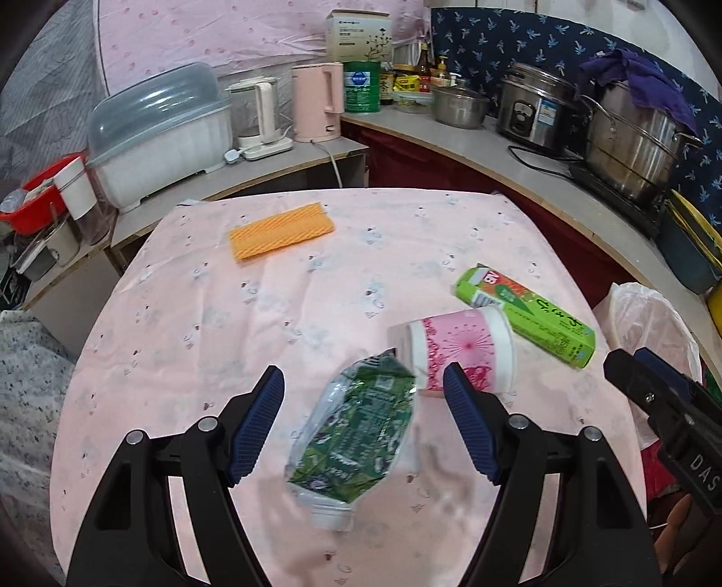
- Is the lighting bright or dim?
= Bright and fairly even
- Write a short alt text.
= Gripper reaching over household items on a pink-covered table in a kitchen.
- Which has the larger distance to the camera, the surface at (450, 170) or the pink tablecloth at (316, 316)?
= surface at (450, 170)
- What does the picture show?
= A black two-fingered gripper hovers over a table with a pale pink patterned cloth holding a few items, with kitchen counters and appliances behind it.
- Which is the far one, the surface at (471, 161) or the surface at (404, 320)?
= surface at (471, 161)
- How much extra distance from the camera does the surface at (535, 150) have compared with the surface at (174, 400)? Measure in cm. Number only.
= 41.6
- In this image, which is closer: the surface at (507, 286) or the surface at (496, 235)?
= surface at (507, 286)
